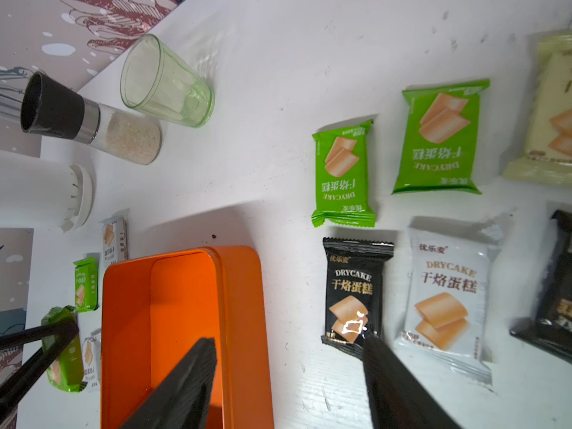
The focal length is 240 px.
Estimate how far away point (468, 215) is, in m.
0.167
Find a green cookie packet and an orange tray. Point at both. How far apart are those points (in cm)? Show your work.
Green cookie packet: at (439, 148), depth ≈ 16.7 cm
Orange tray: at (180, 297), depth ≈ 29.5 cm
Difference in the image plane ≈ 27.4 cm
Depth difference = 29.5 - 16.7 = 12.8 cm
Distance = √(difference in the image plane² + depth difference²) = √(27.4² + 12.8²) = 30.2 cm
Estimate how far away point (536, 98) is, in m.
0.147
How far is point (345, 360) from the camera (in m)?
0.197
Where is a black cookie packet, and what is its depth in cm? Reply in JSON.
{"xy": [356, 258], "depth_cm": 18.6}
